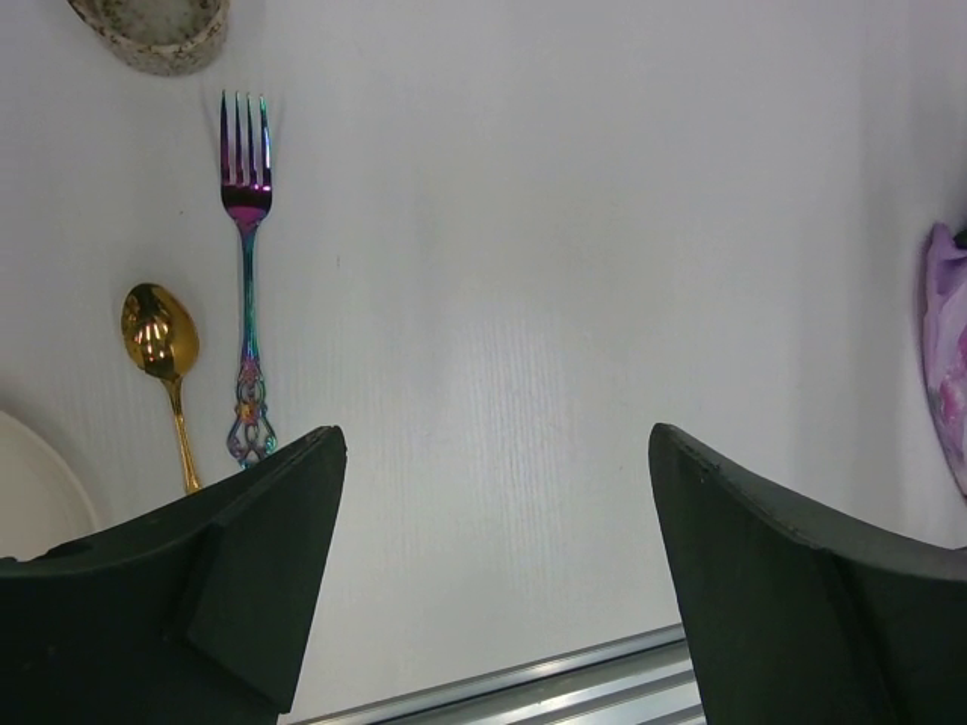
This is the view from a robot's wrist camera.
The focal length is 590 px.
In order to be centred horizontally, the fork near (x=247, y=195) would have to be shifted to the right.
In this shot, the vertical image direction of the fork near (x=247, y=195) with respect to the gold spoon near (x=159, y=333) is up.
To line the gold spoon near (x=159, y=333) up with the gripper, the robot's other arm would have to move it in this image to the right.
